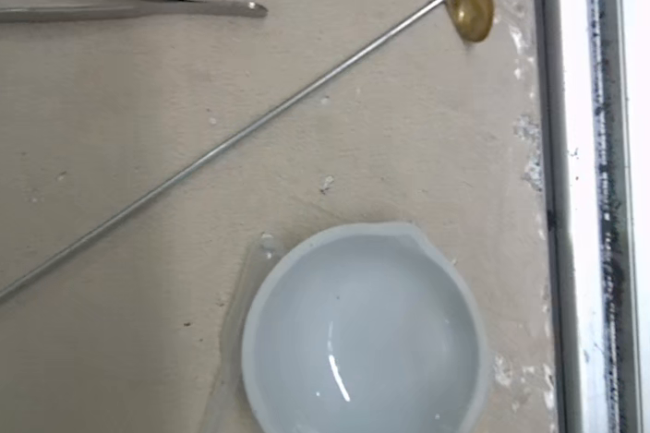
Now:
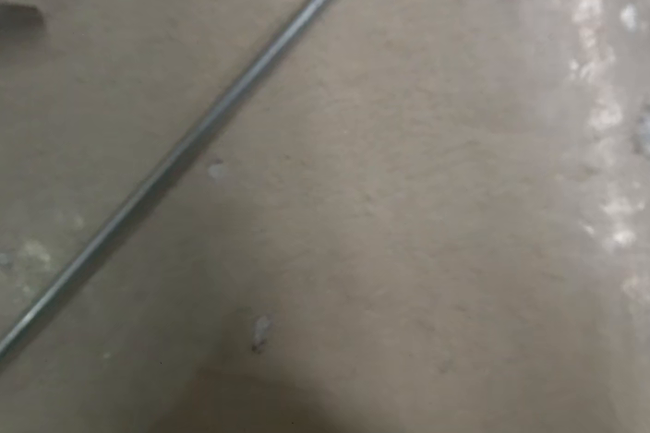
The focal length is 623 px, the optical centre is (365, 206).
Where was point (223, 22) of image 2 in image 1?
[343, 36]
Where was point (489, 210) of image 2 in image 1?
[445, 146]
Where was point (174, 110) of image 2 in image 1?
[312, 69]
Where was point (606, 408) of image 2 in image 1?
[485, 258]
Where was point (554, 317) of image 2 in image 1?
[467, 205]
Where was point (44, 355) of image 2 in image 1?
[218, 173]
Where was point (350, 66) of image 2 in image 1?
[394, 68]
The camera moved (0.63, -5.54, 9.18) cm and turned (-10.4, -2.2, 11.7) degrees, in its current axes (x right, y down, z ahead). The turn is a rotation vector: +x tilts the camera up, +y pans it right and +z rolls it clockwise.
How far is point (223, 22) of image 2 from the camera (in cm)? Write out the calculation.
In image 1: (343, 36)
Lens distortion: small, but non-square pixels can throw off triangulation
Depth by eye: about 8.2 cm
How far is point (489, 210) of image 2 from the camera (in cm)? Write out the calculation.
In image 1: (445, 146)
Lens distortion: small
Corrected for the turn = (445, 146) rotated by (10.4, 2.2, -11.7) degrees = (446, 10)
Shift in y = 10 - 210 = -200 px
Pixels from centre = 10 - 206 = -196 px
Depth = (focal length * move down - pixels from centre * move ahead) / shift = (623 * (-5.54) - (-196) * 9.18) / (-200) = (-3451.42 - (-1799.28)) / (-200) = -1652.14 / (-200) = 8.3 cm
